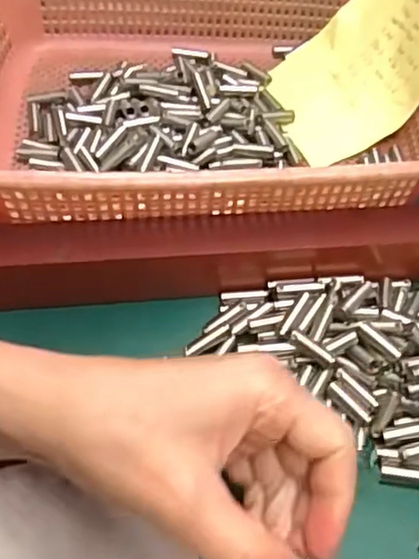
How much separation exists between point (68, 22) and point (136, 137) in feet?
0.428

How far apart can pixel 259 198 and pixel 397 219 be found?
7.5 cm

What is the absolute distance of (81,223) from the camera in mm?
315

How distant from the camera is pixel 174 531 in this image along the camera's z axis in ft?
0.655

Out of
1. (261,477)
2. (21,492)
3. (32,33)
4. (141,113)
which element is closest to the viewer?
(261,477)

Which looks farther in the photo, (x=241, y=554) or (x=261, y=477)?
(x=261, y=477)

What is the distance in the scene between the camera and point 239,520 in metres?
0.199

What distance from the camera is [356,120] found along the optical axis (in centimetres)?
38.9

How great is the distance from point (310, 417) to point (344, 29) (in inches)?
12.07

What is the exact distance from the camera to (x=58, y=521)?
26.6 centimetres

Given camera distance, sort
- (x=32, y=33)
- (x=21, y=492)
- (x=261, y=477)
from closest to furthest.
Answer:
1. (x=261, y=477)
2. (x=21, y=492)
3. (x=32, y=33)

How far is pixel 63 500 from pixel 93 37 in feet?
1.015

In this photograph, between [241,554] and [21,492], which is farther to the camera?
[21,492]

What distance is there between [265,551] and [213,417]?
0.145 ft

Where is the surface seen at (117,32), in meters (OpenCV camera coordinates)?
(-0.063, -0.173, 0.439)

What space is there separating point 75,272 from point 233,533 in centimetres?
15.6

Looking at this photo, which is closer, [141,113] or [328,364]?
[328,364]

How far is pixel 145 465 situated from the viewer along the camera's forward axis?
0.652ft

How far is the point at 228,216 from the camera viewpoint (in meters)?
0.319

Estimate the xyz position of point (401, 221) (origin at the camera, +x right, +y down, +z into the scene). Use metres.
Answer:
(0.102, -0.031, 0.318)

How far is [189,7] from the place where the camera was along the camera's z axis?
43.2cm

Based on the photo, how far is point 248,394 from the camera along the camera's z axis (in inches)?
8.16

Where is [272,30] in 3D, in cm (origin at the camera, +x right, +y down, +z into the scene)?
(4.7, -18.4, 44.7)
